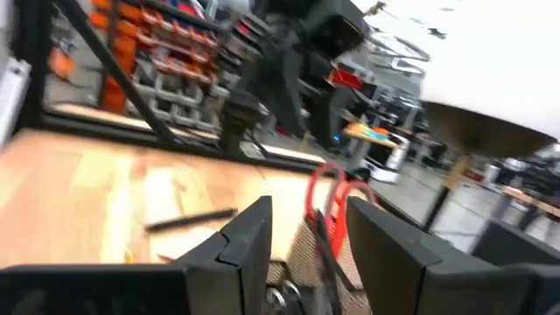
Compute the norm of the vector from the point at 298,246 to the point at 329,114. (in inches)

5.3 in.

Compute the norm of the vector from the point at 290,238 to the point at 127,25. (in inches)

84.5 in.

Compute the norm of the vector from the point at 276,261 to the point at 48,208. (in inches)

10.2 in.

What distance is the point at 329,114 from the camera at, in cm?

27.4 cm.

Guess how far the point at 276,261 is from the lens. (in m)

0.308 m.

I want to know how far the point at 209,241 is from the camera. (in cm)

6.9 cm.

